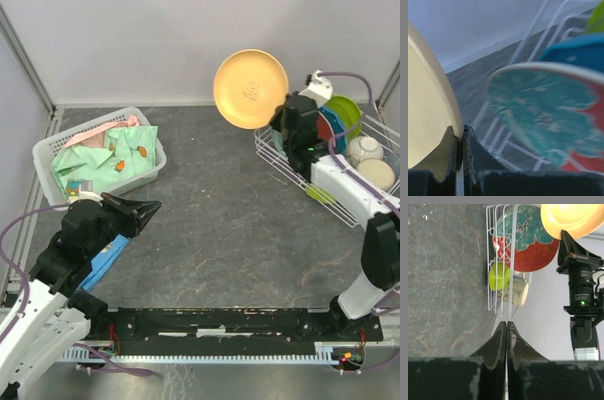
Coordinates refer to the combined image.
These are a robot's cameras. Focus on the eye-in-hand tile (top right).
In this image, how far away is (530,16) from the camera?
464mm

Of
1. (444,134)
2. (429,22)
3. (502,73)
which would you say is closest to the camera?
(444,134)

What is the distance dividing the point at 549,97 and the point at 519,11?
288mm

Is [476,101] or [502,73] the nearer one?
[502,73]

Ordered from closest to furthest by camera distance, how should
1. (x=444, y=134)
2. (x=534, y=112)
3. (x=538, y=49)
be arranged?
(x=444, y=134)
(x=534, y=112)
(x=538, y=49)

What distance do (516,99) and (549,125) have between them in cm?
5.1

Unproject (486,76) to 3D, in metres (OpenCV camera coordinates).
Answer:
(-0.041, -0.043, 0.454)

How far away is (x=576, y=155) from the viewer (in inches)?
10.61

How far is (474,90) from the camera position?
448mm

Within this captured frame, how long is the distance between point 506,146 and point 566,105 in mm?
198

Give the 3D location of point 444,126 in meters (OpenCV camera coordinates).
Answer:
(-0.042, 0.020, 0.147)

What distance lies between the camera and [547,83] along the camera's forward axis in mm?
189

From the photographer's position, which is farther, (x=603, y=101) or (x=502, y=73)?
(x=502, y=73)

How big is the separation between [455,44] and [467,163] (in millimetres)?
411

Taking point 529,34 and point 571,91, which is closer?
point 571,91

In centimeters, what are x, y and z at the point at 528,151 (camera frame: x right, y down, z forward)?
(3.5, 8.8, 37.1)

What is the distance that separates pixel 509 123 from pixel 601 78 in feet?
0.542

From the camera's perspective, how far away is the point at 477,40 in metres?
0.470

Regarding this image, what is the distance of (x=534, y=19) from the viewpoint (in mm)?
461

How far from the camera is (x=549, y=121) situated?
25.5 cm

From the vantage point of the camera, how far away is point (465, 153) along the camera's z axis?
0.093 meters

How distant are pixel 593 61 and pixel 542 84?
0.182 ft

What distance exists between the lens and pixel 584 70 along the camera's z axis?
0.514ft
